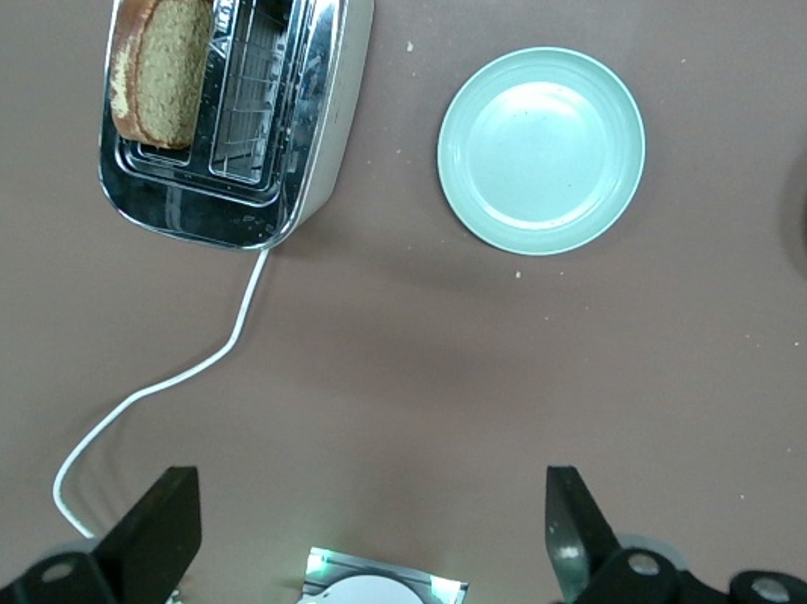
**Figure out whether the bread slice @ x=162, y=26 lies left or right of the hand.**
Left

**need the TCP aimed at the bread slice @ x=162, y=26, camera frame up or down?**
Up

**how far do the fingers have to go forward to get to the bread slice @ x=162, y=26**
0.220 m

